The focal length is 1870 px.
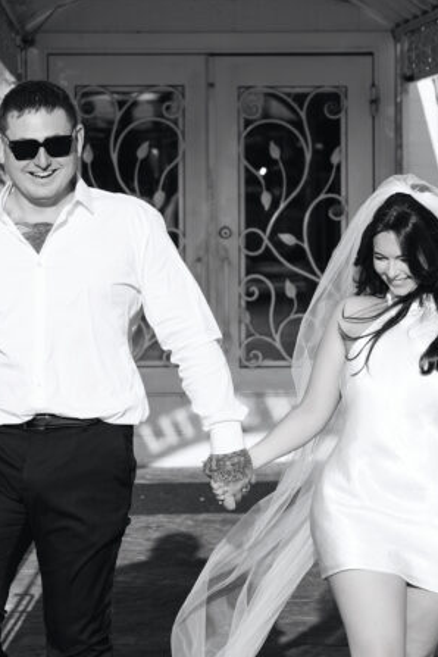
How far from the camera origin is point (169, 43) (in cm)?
1225

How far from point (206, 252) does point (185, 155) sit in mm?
662

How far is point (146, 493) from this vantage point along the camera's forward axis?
38.0 feet

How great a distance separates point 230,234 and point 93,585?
25.2ft

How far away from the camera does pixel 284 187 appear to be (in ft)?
41.1

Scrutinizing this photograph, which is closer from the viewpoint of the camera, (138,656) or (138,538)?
(138,656)

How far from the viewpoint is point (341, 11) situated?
12.3 m

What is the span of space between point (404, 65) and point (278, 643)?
3.84 meters

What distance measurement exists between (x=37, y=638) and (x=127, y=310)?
133 inches

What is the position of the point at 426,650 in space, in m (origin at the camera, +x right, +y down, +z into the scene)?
(0.58, 0.90, 5.27)

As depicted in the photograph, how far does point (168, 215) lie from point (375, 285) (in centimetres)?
719

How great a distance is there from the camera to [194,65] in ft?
40.4

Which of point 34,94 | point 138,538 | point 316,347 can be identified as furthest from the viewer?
point 138,538

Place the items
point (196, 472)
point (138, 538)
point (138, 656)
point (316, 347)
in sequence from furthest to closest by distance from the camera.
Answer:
1. point (196, 472)
2. point (138, 538)
3. point (138, 656)
4. point (316, 347)

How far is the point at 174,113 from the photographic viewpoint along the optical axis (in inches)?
487

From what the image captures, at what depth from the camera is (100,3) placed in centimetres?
1215

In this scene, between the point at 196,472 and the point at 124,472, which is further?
the point at 196,472

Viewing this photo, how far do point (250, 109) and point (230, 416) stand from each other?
7540 mm

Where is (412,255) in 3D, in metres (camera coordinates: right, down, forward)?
(0.55, -0.21, 5.26)

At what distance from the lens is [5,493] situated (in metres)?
4.95

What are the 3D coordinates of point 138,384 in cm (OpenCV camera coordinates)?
(-22, 15, 510)

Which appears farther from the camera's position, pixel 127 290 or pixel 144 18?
pixel 144 18

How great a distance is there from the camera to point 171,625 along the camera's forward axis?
845 cm
